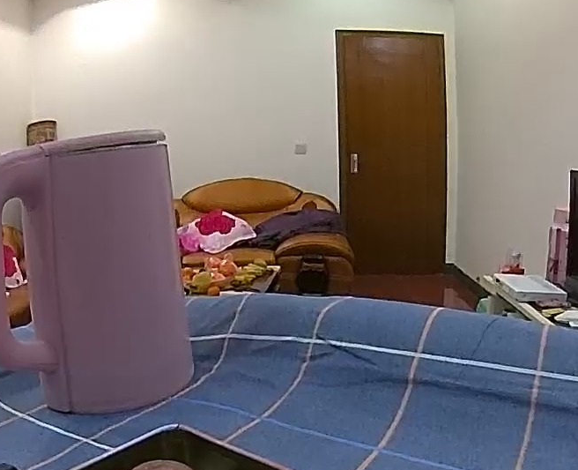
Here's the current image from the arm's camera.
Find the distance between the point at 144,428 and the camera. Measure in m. about 0.36 m
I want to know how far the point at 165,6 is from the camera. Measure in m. about 4.25 m
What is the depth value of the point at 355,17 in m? about 4.23 m
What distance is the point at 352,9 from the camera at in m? about 4.22 m
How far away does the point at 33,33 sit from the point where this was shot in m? about 4.29 m
